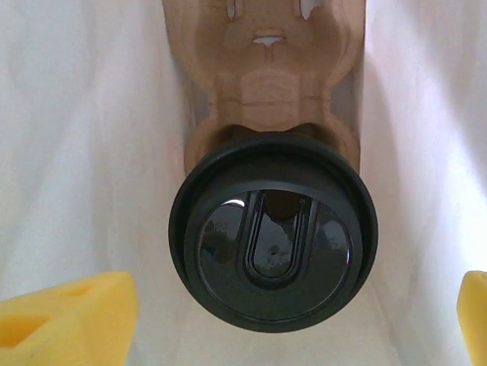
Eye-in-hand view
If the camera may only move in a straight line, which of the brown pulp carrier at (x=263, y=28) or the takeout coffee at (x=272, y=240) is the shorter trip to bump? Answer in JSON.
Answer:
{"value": "the takeout coffee"}
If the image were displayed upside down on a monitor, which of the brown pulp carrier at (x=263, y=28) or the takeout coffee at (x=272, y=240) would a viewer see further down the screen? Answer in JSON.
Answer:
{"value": "the brown pulp carrier"}
